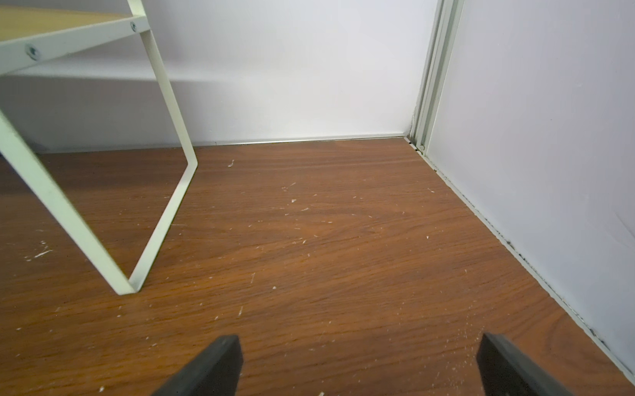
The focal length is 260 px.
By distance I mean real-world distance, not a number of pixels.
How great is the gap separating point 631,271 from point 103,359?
44.1 cm

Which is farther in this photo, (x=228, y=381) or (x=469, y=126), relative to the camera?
(x=469, y=126)

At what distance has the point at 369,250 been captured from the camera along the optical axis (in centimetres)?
27.3

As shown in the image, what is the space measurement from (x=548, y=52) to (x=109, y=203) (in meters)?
0.544

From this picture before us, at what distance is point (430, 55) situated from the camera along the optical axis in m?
0.458

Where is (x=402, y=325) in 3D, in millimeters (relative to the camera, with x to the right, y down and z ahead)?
(72, 98, 205)

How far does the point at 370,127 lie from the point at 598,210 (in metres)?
0.371

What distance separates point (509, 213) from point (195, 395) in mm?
401

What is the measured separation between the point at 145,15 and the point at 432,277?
15.82 inches

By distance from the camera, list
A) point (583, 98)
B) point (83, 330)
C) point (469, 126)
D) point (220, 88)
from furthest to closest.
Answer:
1. point (220, 88)
2. point (469, 126)
3. point (583, 98)
4. point (83, 330)

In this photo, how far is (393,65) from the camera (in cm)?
46.5

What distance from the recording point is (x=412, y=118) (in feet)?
1.731

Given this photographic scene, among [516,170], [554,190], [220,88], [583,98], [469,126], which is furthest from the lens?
[220,88]

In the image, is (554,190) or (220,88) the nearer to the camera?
(554,190)

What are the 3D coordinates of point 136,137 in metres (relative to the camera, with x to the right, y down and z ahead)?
(-0.293, -0.092, 0.467)

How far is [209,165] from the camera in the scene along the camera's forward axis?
0.419m

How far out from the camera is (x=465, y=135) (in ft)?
1.354

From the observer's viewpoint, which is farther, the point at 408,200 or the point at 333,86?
the point at 333,86

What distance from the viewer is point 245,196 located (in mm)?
351

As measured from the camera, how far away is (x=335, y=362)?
0.608 ft

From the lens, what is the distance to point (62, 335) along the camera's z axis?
0.215 metres

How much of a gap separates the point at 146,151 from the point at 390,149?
0.411 m

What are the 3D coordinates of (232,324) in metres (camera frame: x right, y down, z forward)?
(-0.065, 0.094, 0.213)
